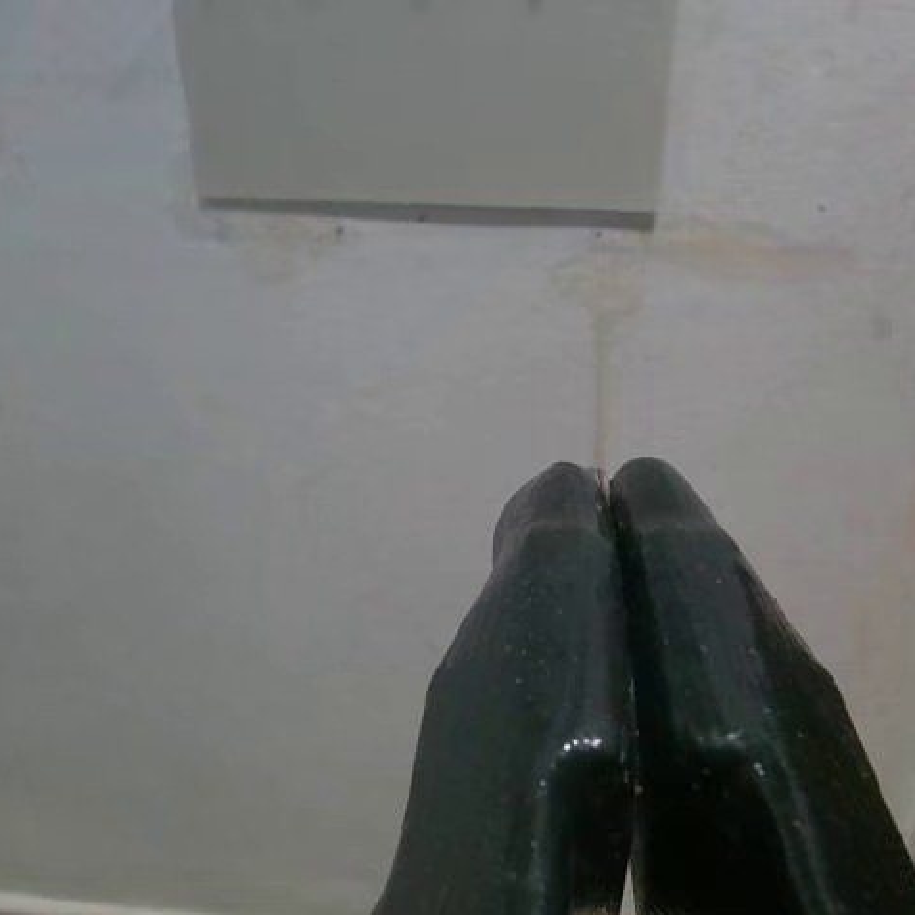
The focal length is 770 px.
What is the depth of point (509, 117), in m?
0.437
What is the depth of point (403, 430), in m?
0.525
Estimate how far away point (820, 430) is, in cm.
48.9
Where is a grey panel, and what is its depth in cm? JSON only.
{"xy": [426, 98], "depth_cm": 43.8}
